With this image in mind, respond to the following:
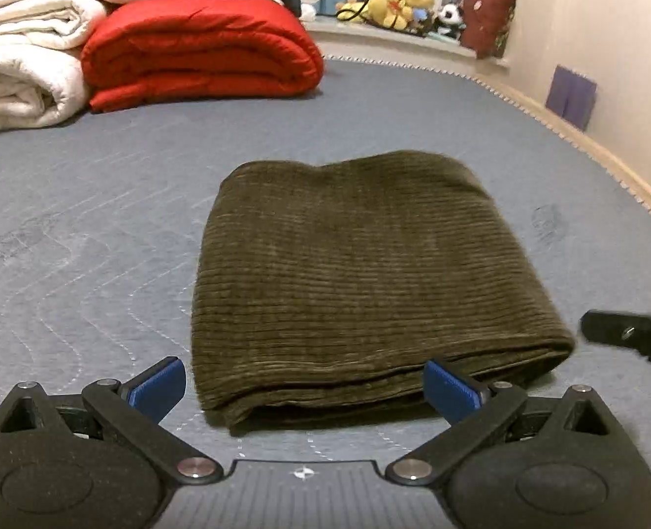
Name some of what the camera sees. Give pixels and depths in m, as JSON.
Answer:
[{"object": "folded red quilt", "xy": [199, 52], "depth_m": 0.688}, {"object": "olive corduroy pants", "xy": [357, 278], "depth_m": 0.301}, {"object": "grey quilted bed cover", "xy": [47, 249], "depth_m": 0.361}]

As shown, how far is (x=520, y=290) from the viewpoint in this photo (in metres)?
0.301

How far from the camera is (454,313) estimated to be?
0.940ft

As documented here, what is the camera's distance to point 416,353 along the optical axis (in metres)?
0.246

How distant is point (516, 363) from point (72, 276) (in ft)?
1.464

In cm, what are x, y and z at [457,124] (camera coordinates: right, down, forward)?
(34.2, -35.9, 85.3)

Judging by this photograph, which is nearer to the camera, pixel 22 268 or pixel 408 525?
pixel 408 525

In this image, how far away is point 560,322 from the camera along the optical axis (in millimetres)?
282

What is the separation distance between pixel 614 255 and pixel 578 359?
322mm

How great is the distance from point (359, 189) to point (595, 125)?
1.430 m

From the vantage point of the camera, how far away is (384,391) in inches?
9.37

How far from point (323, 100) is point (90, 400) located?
2.933ft

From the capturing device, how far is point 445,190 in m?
0.381

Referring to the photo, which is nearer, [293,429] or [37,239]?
[293,429]

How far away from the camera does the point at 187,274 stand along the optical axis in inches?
14.50

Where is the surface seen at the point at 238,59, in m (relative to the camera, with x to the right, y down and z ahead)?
(-0.193, -0.469, 0.724)

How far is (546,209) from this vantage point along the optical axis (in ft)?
1.919
